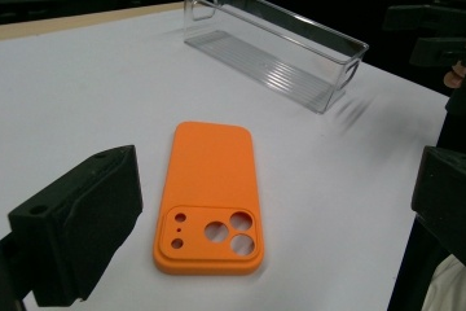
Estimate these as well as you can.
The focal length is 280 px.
Is the orange case more than 100 millimetres in width? -> no
